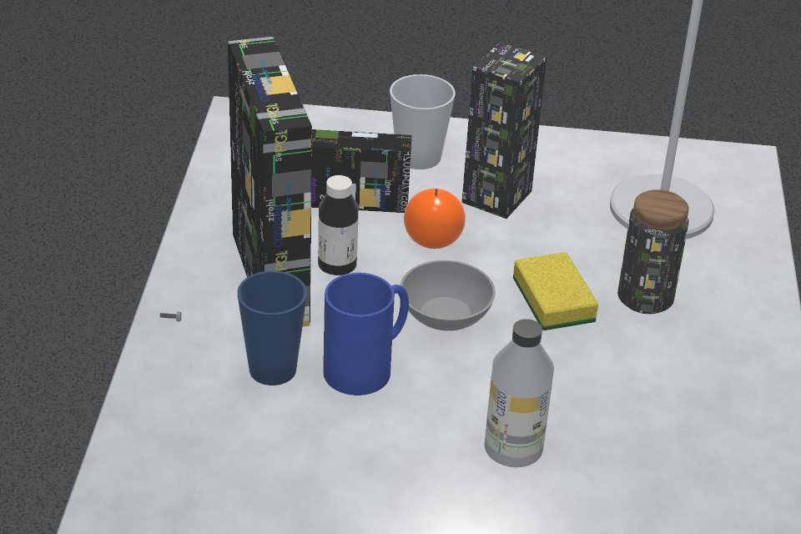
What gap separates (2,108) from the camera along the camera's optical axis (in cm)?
359.4

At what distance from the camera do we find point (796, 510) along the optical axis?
1.70 metres

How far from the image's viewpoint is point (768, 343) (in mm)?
1912

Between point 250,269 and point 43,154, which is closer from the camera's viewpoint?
point 250,269

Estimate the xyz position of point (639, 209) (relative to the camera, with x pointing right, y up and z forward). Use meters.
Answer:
(0.277, 0.067, 1.871)

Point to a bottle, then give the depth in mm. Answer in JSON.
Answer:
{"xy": [519, 398], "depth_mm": 1670}

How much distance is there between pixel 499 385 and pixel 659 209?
33.7 cm

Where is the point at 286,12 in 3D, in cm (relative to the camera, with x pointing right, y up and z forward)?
(-28.1, 62.9, 399.2)

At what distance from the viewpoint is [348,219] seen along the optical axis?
6.336 ft

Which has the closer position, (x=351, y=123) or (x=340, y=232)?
(x=340, y=232)

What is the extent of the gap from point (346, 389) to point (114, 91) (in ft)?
6.65

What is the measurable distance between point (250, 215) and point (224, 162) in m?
0.30

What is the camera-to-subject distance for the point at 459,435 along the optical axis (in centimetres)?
176.6

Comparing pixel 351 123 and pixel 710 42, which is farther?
pixel 710 42

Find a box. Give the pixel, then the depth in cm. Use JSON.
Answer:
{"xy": [269, 163], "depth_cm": 174.3}

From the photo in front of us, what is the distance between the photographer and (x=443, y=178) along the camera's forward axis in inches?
84.76

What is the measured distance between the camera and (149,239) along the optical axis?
324.0 cm

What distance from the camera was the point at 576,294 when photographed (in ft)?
6.31

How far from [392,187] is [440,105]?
0.17m
